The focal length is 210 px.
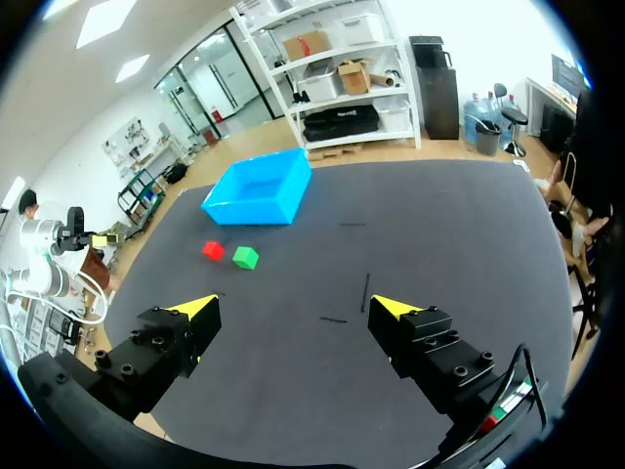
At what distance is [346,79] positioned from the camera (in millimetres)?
1247

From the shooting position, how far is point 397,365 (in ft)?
0.223

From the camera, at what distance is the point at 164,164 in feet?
12.579

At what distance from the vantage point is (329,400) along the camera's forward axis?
182 millimetres

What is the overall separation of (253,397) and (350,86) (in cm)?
175.4

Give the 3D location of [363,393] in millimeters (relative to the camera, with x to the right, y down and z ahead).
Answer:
(72, 192, 175)

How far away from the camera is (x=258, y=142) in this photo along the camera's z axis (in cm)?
292.7

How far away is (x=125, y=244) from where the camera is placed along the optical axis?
291.9cm

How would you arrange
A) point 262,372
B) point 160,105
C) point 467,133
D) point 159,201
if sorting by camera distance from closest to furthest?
point 262,372, point 467,133, point 159,201, point 160,105

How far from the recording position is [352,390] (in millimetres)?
183

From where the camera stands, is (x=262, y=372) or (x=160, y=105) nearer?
(x=262, y=372)

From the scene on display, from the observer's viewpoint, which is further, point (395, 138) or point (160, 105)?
point (160, 105)

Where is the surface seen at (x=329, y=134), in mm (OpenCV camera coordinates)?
(261, -874, 1785)

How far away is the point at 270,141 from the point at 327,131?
3.992 feet

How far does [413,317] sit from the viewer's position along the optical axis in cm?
7.1

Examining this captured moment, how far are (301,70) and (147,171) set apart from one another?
386.8 centimetres

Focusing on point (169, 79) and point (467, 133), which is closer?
point (467, 133)

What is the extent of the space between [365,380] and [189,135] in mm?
5364

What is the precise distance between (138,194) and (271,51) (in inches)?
140.68

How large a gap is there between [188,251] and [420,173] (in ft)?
1.895

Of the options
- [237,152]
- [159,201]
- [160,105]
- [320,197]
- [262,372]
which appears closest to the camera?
[262,372]

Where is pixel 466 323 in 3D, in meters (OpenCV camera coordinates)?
(0.202, 0.118, 0.173)

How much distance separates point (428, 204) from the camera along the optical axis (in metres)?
0.308
